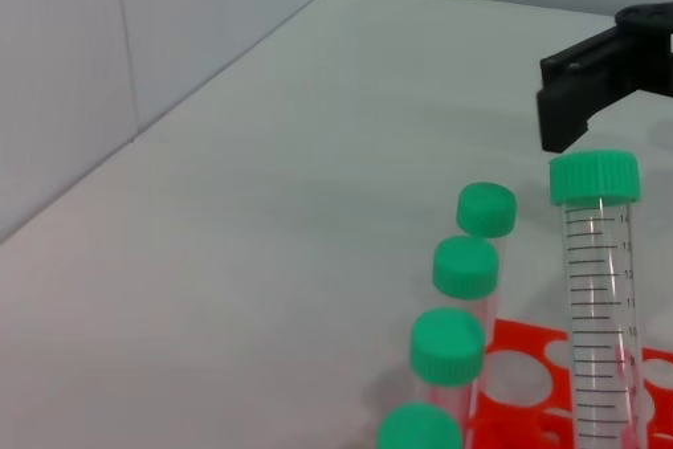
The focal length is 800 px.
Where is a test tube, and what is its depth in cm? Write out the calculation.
Location: (419, 433)
Endpoints: (378, 431), (460, 431)
Apparent span = 460 - 378 = 82 px
Physical span: about 2.0 cm
Depth = focal length * physical span / apparent span = 800 * 2.0 / 82 = 19.5 cm
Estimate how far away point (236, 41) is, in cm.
63.0
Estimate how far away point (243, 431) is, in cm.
33.5
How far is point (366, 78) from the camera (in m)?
0.63
